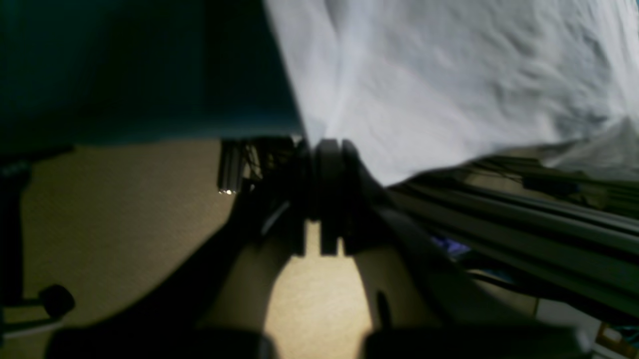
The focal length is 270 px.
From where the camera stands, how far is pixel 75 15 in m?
0.101

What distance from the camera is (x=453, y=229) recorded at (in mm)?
311

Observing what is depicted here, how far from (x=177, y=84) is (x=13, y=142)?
6.6cm

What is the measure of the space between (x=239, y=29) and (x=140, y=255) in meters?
0.892

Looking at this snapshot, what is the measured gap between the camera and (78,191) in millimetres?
708

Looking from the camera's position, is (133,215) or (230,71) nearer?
(230,71)

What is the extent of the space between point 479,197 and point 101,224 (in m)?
0.911

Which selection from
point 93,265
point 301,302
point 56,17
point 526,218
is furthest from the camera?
point 301,302

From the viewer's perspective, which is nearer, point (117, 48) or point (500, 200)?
point (117, 48)

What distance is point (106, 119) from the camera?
11.2 cm

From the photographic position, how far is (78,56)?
10.4cm

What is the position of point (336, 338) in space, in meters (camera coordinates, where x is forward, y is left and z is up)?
(1.207, -0.052, -0.698)

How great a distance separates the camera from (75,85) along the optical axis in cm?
10.5

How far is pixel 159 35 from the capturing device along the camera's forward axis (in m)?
0.114

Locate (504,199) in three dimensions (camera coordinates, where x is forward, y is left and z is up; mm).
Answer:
(286, -191, -18)

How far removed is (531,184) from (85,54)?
1297 millimetres

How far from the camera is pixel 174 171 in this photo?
0.805m

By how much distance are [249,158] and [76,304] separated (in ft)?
2.077

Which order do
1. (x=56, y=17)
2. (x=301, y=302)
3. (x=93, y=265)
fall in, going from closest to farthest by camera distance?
(x=56, y=17)
(x=93, y=265)
(x=301, y=302)

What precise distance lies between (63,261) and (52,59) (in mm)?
898

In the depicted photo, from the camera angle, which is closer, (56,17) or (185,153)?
(56,17)

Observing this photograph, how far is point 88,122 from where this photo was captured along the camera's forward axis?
11.0 cm

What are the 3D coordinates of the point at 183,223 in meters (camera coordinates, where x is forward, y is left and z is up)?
(0.840, 0.436, -0.128)
